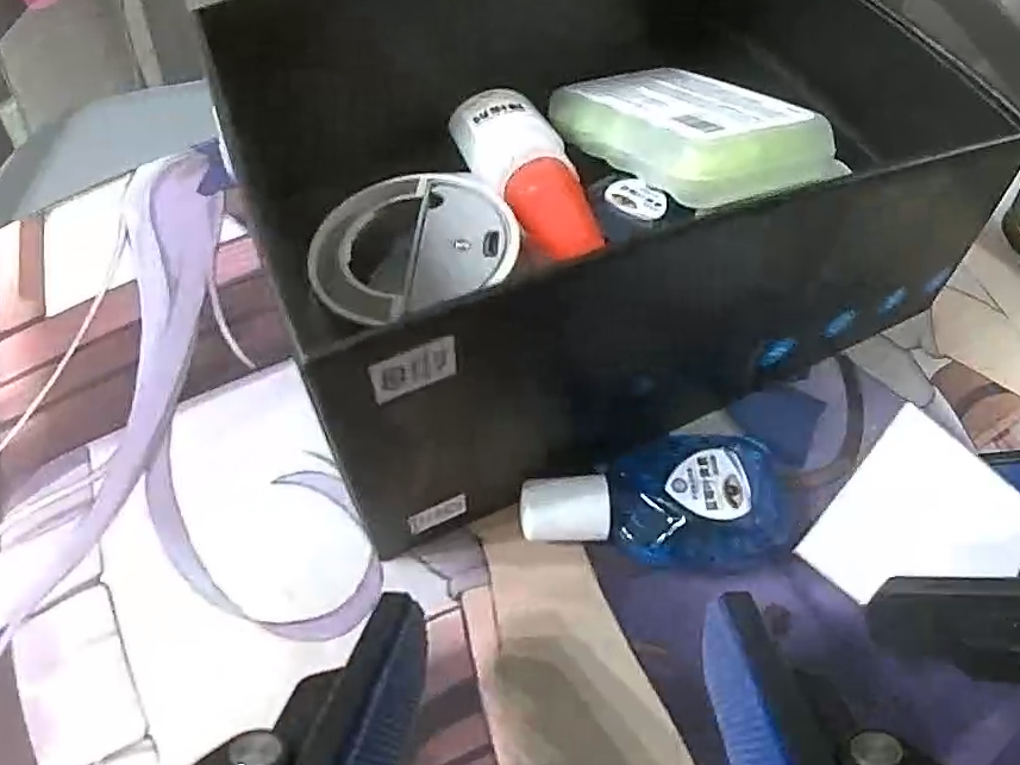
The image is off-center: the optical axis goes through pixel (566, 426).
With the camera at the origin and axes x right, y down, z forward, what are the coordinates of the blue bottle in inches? (1.0, 0.7, 6.1)
